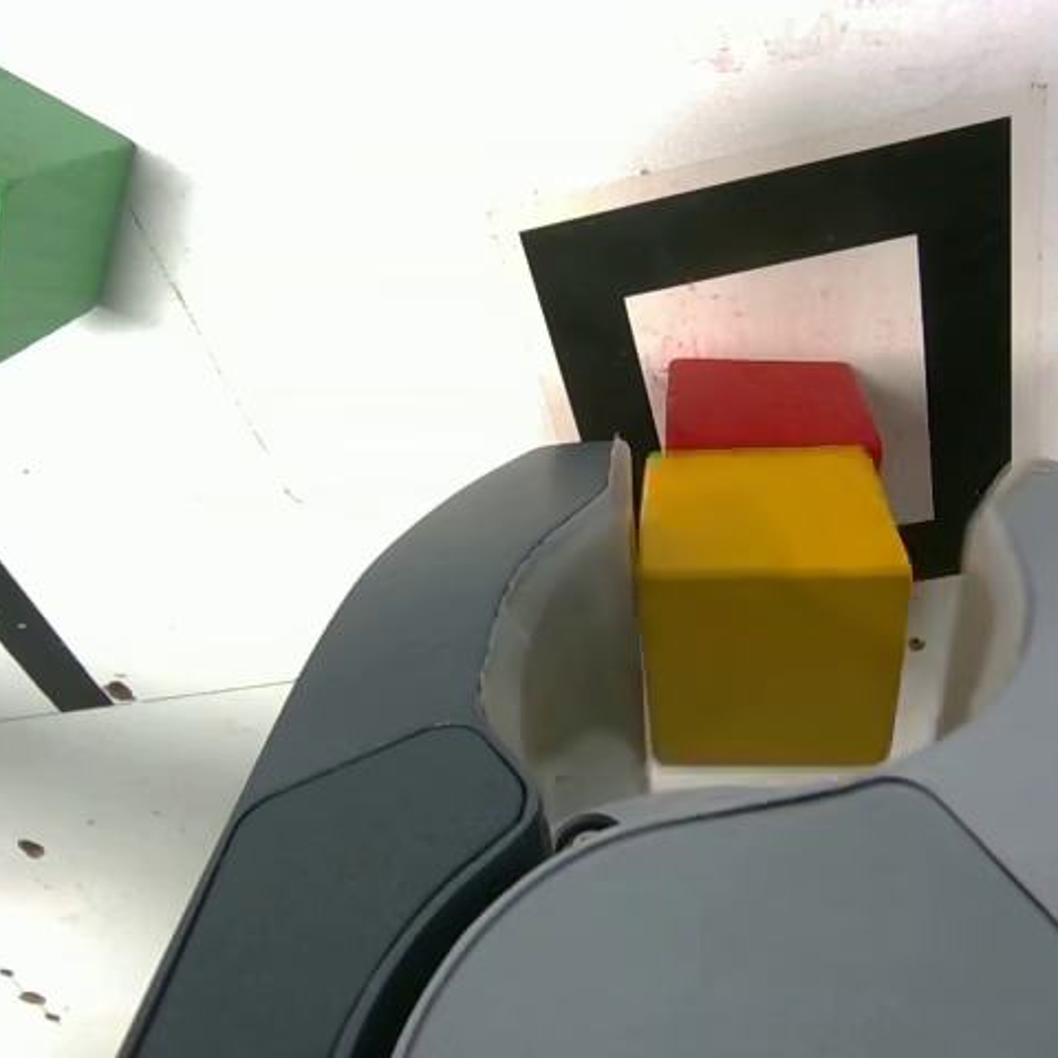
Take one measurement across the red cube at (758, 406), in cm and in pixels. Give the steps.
Physical span ≈ 4.1 cm
Opposite edges: (666, 400), (871, 415)
Span in pixels = √((871 - 666)² + (415 - 400)²) = 206 px
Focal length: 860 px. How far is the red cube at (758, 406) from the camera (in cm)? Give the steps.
Distance = focal length × physical span / span in pixels = 860 × 4.1 / 206 = 17.1 cm
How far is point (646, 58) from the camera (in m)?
0.161
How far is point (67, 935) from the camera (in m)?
0.347
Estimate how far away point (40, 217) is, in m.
0.156
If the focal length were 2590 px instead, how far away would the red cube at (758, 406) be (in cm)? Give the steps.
Distance = focal length × physical span / span in pixels = 2590 × 4.1 / 206 = 51.5 cm
